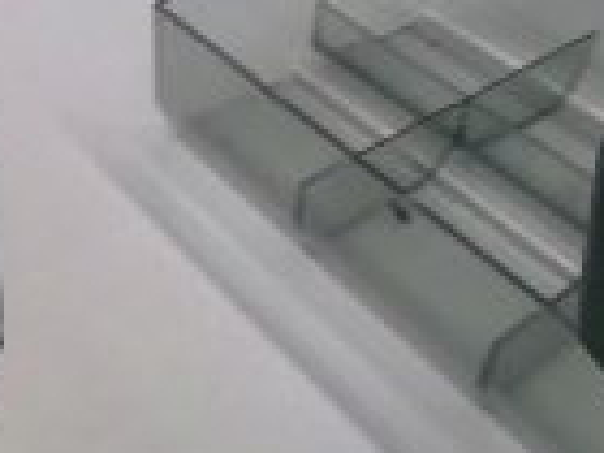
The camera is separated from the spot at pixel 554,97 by 297 mm.
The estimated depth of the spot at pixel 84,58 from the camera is 299 mm.
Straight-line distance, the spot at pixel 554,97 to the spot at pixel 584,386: 133 mm.
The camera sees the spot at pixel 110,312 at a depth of 227 mm.
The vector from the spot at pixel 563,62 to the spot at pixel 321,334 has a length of 118 mm.
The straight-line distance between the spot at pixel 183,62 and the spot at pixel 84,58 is 69 mm.
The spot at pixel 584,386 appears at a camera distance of 187 mm.
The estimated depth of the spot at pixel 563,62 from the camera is 286 mm.
